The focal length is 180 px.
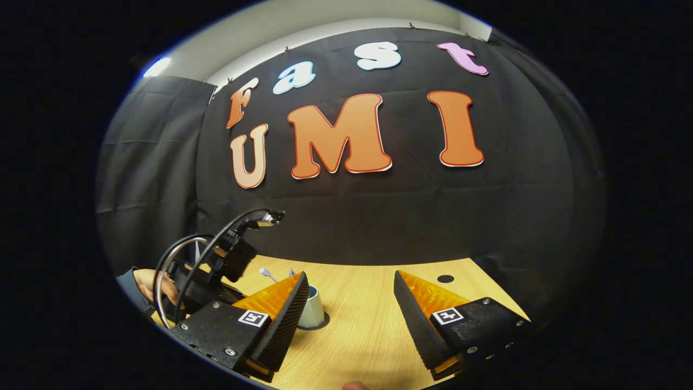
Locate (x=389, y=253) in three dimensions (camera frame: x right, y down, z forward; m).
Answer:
(0.142, 0.211, 0.565)

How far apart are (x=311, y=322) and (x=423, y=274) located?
1.207ft

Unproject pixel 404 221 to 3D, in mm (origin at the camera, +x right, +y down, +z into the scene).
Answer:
(176, 78, 525)

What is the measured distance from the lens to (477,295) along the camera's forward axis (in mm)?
278

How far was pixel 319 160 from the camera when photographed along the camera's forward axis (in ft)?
1.850

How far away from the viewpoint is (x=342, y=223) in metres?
0.591

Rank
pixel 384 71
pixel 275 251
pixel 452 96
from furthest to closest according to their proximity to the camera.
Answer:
1. pixel 275 251
2. pixel 384 71
3. pixel 452 96

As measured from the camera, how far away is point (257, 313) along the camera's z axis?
65 mm

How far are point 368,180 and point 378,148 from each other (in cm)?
11.8

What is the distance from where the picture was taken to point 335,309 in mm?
349

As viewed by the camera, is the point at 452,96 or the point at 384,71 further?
the point at 384,71

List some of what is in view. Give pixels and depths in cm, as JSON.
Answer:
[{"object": "cup", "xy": [315, 310], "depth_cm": 28.8}, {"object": "desktop", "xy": [368, 325], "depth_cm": 27.8}]

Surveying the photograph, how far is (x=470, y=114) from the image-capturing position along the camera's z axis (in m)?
0.375

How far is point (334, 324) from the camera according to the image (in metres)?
0.289

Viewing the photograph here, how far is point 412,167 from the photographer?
1.565ft

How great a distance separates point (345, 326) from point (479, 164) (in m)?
0.604

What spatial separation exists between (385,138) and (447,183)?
24.0cm

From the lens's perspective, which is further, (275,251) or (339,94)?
(275,251)
